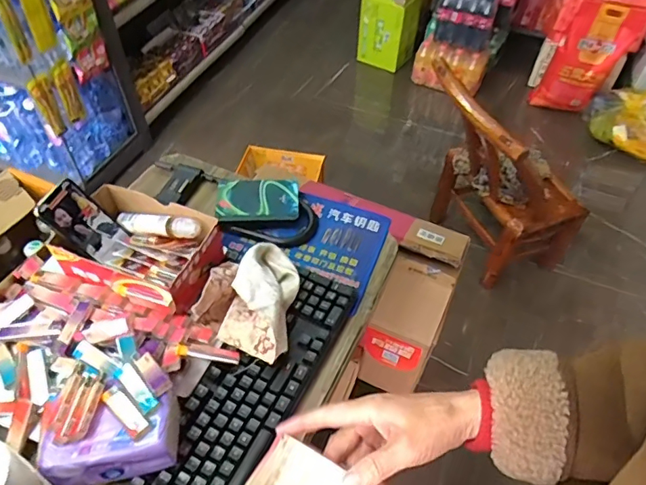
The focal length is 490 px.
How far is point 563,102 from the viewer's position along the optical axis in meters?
2.014

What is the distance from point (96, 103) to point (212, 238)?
3.963ft

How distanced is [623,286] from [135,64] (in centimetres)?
188.2

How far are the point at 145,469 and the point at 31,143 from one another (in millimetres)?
1459

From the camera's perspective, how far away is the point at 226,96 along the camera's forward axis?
6.833ft

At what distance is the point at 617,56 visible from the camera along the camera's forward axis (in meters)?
1.872

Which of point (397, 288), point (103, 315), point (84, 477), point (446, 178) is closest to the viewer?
point (84, 477)

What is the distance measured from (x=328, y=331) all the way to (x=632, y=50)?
186.2cm

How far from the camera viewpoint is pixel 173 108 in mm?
1996

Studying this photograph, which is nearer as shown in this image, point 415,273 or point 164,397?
point 164,397

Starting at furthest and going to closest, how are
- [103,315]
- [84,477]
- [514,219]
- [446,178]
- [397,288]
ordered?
[446,178] → [514,219] → [397,288] → [103,315] → [84,477]

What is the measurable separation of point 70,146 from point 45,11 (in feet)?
1.391

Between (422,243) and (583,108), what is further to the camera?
(583,108)

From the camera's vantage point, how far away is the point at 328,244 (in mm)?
802

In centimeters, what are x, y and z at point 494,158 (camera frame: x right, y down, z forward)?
(45.6, -22.2, 130.1)

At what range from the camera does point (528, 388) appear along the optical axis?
37.9cm

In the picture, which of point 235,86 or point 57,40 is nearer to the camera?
point 57,40

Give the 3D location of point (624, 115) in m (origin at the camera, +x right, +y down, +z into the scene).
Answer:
(1.132, -0.476, 1.835)

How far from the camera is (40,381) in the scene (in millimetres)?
618

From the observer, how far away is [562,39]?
1939 mm

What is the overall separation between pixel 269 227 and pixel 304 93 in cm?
150.5

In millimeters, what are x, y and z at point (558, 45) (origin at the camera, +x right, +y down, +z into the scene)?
(949, -793, 1966)

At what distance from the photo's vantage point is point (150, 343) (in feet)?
2.106
